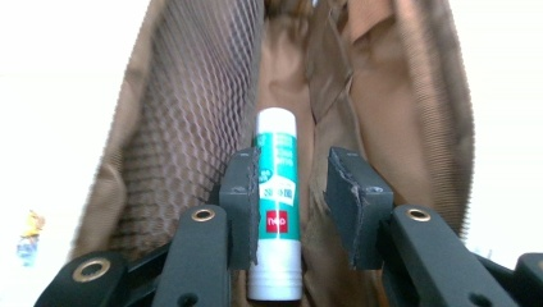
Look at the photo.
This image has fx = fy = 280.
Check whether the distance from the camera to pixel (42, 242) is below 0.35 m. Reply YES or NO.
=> YES
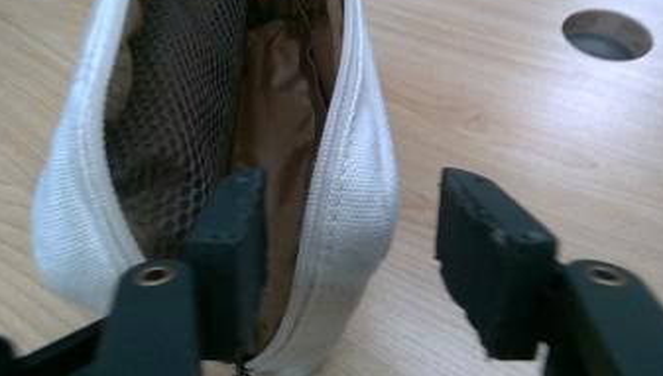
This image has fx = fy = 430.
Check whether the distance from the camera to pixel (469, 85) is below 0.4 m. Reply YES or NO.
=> YES
